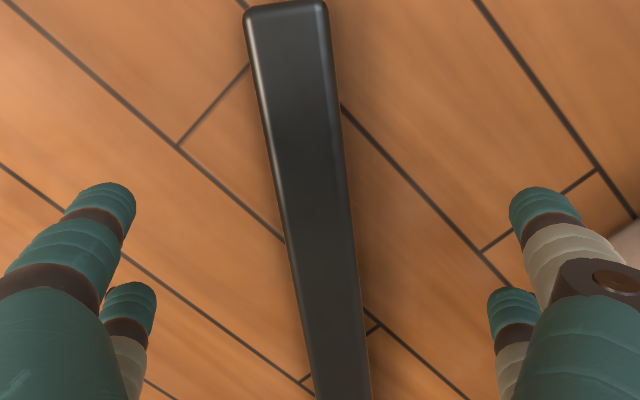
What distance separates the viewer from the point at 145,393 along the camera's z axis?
0.705 feet

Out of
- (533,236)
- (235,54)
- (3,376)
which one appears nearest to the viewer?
(3,376)

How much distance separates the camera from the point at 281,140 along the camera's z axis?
0.461 feet

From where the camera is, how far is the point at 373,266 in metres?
0.18

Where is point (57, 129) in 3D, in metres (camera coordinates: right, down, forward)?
(-0.107, -0.029, 0.155)

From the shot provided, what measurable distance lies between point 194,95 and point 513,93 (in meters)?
0.12

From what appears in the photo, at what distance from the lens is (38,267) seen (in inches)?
2.83

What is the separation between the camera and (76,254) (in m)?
0.08

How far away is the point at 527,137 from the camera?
15.4 cm

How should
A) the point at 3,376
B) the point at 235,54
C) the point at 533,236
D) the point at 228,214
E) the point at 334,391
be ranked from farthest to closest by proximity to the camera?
1. the point at 334,391
2. the point at 228,214
3. the point at 235,54
4. the point at 533,236
5. the point at 3,376

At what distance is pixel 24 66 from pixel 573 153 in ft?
0.72

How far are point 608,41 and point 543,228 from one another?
0.313 ft

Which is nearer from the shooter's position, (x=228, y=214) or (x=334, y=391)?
(x=228, y=214)

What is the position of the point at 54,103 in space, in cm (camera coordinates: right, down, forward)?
(-10.5, -3.8, 15.1)

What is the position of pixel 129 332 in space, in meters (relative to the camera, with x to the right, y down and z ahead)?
(-0.056, 0.039, 0.112)

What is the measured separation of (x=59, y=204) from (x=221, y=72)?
9.6cm

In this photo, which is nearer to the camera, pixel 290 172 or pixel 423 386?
pixel 290 172

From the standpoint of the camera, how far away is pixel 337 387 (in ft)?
0.62

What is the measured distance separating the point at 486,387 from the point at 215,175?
18.4 cm

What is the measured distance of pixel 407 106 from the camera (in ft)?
0.49

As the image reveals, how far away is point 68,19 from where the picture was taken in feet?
0.46
